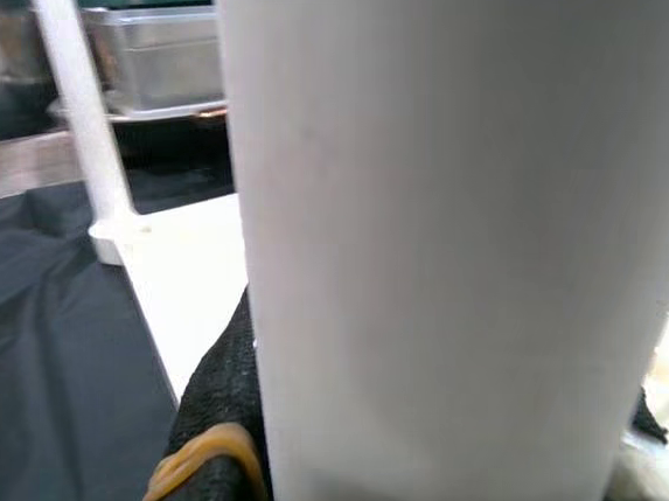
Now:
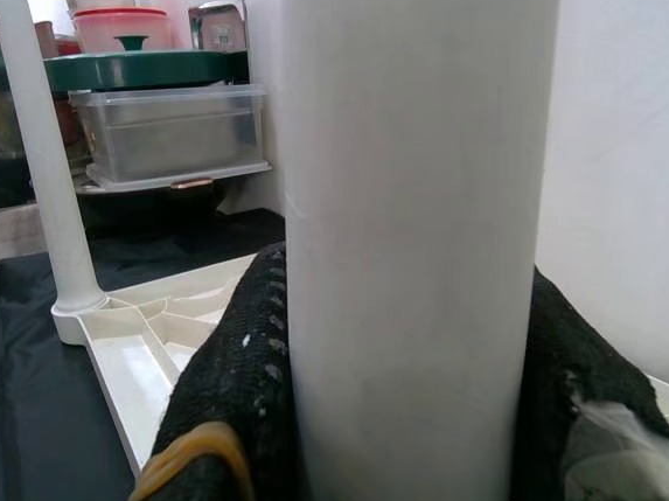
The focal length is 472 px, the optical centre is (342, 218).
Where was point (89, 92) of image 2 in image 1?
[104, 10]
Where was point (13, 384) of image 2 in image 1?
[54, 314]
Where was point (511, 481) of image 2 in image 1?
on the gripper
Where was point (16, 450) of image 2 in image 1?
[65, 379]
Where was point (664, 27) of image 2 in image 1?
out of view
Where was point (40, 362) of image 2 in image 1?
[78, 293]
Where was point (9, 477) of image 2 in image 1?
[61, 404]
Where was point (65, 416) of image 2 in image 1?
[109, 347]
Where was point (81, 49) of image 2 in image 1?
out of view
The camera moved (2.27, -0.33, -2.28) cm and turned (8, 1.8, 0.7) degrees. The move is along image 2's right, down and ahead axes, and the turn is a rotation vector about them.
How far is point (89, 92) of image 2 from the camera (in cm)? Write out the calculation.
Same point in image 1: (104, 10)
Lens distortion: small
Corrected for the turn = (104, 10) rotated by (-8, -1.8, -0.7) degrees = (95, 85)
Disparity in y = 85 - 92 = -7 px, too small to triangulate
Depth ≈ 63.1 cm
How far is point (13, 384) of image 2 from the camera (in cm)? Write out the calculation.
Same point in image 1: (54, 314)
Lens distortion: small
Corrected for the turn = (54, 314) rotated by (-8, -1.8, -0.7) degrees = (23, 392)
Disparity in x = 23 - 13 = 10 px
Pixels from centre = 23 - 342 = -319 px
Depth = (focal length × move right - pixels from centre × move ahead) / disparity = (472 × 2.27 - (-319) × (-2.28)) / 10 = (1071.44 - 727.32) / 10 = 344.12 / 10 = 34.4 cm
